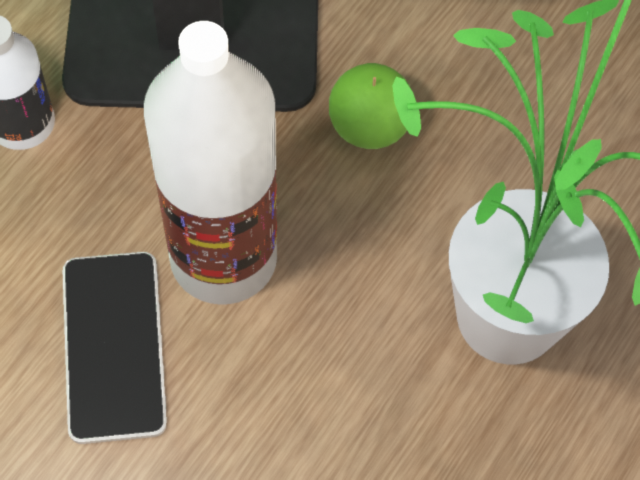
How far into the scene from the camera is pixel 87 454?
107.3 centimetres

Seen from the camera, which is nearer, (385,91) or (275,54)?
(385,91)

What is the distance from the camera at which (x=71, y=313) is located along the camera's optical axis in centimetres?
111.4

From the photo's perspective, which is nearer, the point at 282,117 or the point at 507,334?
the point at 507,334

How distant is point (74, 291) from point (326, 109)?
0.269 meters

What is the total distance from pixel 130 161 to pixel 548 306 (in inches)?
15.11

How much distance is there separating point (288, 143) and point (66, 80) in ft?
0.654

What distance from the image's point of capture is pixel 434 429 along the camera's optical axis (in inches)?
42.82

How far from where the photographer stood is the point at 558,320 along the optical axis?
3.326ft

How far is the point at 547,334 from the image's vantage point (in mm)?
1012

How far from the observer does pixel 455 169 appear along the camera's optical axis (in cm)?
118.8

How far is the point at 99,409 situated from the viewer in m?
1.080

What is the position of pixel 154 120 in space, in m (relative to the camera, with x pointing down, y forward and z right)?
(-0.079, 0.923, -0.109)

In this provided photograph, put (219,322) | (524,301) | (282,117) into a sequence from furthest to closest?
(282,117)
(219,322)
(524,301)

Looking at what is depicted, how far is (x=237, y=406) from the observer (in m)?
1.092

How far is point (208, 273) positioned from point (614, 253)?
0.339 m

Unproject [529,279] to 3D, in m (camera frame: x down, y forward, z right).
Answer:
(0.029, 1.028, 0.154)
